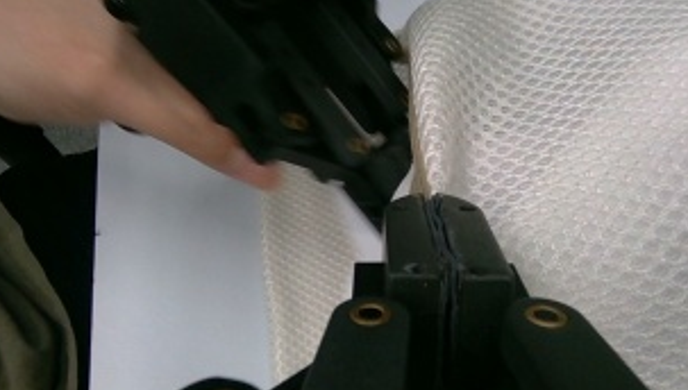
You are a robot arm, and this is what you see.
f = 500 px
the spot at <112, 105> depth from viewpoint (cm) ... 17
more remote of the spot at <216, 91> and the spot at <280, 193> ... spot at <280, 193>
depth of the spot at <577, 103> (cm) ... 19
